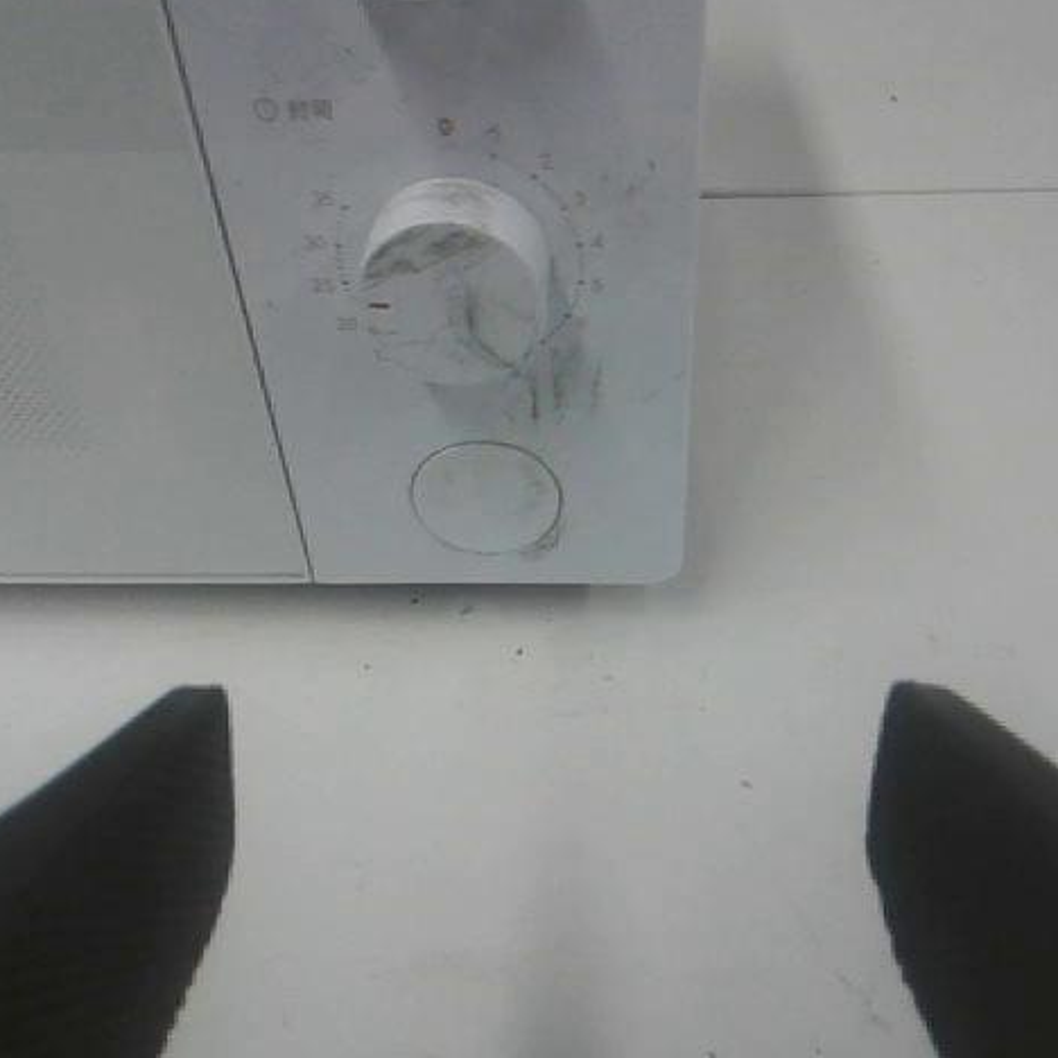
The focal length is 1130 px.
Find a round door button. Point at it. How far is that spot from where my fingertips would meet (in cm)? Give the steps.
Where the fingertips would meet: pixel (555, 765), depth ≈ 12.0 cm
Round door button: pixel (487, 498), depth ≈ 26.4 cm
Forward = object depth − fingertip depth = 26.4 − 12.0 = 14.4 cm
Right of the fingertips ≈ -1.6 cm
Down from the fingertips ≈ -2.5 cm
Straight-line distance = √(forward² + right² + down²) = √(14.4² + (-1.6)² + (-2.5)²) = 14.7 cm
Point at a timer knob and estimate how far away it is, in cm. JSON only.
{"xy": [460, 279], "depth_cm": 20.9}
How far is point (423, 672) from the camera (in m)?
0.284
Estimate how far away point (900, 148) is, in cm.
52.3
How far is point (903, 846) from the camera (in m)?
0.112
